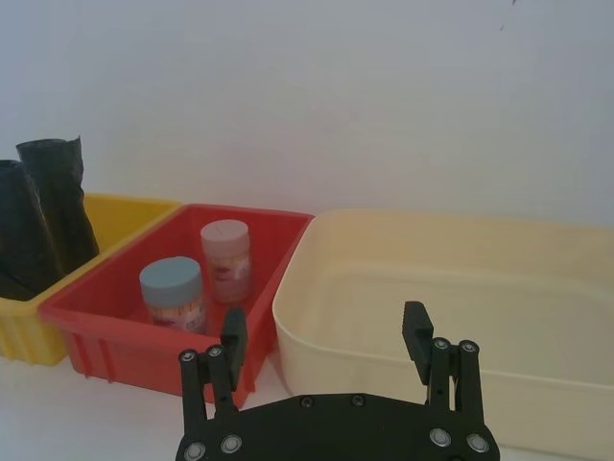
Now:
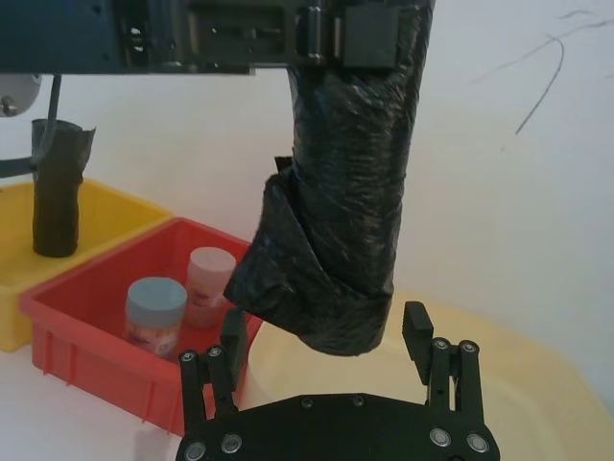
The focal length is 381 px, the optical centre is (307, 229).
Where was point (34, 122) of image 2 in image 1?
[18, 146]
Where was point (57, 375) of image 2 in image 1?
[98, 375]
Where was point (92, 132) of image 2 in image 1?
[77, 141]
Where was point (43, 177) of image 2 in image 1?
[44, 197]
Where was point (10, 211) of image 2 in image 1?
hidden
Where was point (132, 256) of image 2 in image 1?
[147, 250]
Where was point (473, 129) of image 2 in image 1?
[463, 16]
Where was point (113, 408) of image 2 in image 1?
[158, 394]
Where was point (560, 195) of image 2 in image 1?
[585, 58]
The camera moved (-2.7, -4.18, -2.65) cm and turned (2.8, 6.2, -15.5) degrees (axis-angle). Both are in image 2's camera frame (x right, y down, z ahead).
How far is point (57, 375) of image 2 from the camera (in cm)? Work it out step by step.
Same point in image 1: (98, 375)
Lens distortion: small
Corrected for the turn = (98, 375) rotated by (-2.8, -6.2, 15.5) degrees = (-1, 335)
Disparity in x = -1 - 57 = -58 px
Pixels from centre = -1 - 307 = -308 px
Depth = (focal length · move right - pixels from centre · move ahead) / disparity = (381 · (-2.7) - (-308) · (-2.65)) / (-58) = (-1028.7 - 816.2) / (-58) = -1844.9 / (-58) = 31.8 cm
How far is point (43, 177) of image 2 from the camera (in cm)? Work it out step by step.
Same point in image 1: (44, 197)
Lens distortion: small
Corrected for the turn = (44, 197) rotated by (-2.8, -6.2, 15.5) degrees = (-1, 133)
Disparity in x = -1 - 43 = -44 px
Pixels from centre = -1 - 307 = -308 px
Depth = (focal length · move right - pixels from centre · move ahead) / disparity = (381 · (-2.7) - (-308) · (-2.65)) / (-44) = (-1028.7 - 816.2) / (-44) = -1844.9 / (-44) = 41.9 cm
